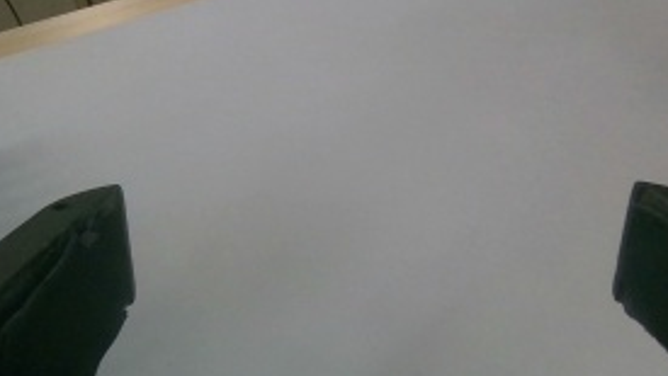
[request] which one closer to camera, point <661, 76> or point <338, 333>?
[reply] point <338, 333>
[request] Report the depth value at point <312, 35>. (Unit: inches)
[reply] 13.8
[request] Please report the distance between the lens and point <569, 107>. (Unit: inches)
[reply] 11.1
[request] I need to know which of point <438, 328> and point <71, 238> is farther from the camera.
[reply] point <438, 328>
